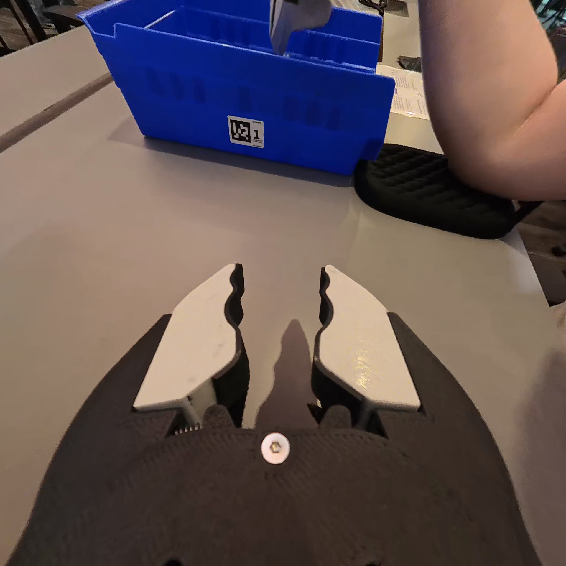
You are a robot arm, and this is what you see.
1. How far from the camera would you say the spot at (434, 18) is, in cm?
21.6
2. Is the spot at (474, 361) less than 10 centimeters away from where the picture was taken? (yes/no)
no
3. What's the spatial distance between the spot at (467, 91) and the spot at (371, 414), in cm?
31.0
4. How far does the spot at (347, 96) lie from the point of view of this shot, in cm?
21.9
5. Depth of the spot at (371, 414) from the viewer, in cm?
6.2
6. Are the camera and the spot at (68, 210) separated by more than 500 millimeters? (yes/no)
no
